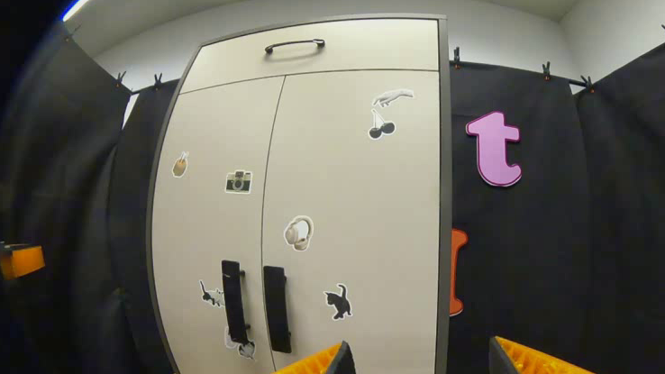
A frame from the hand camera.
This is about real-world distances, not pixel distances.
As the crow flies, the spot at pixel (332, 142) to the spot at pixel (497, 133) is 69 centimetres.
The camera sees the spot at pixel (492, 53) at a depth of 113 centimetres.
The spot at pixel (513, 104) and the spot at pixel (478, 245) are 62 centimetres apart.
